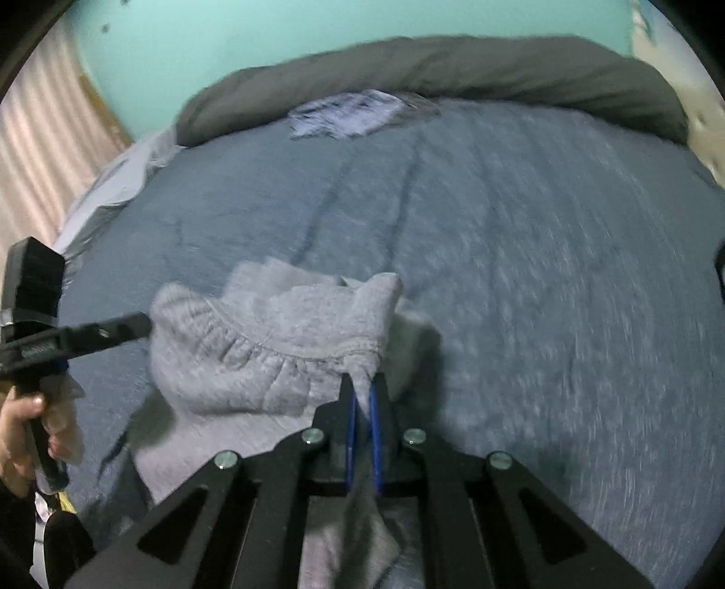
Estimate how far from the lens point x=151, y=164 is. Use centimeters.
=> 84.0 cm.
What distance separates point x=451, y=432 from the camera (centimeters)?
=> 18.3 cm.
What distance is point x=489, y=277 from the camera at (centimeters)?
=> 24.3 cm.
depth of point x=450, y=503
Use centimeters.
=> 5.1 cm.
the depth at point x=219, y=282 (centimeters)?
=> 33.0 cm.
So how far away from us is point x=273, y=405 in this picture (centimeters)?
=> 12.6 cm.
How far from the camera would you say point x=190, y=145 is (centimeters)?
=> 84.5 cm.
